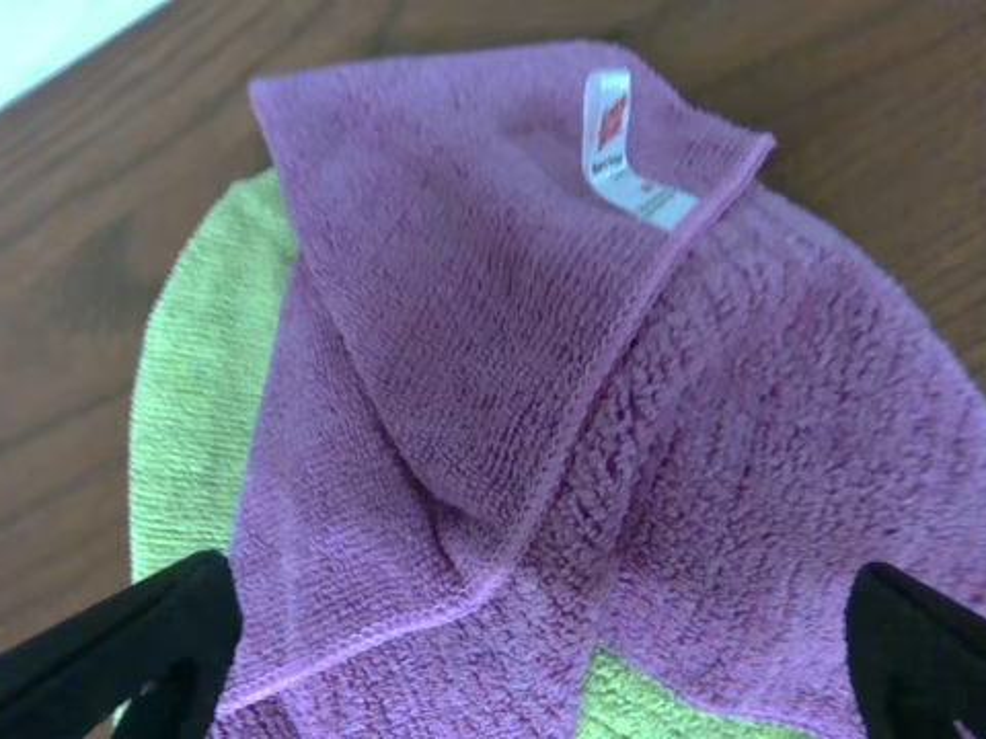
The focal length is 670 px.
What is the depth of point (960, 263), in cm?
16.6
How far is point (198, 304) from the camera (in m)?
0.163
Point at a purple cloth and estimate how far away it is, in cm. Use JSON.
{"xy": [617, 421], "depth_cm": 11.9}
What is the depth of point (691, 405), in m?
0.124
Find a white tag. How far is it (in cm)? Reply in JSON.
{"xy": [658, 204], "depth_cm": 13.6}
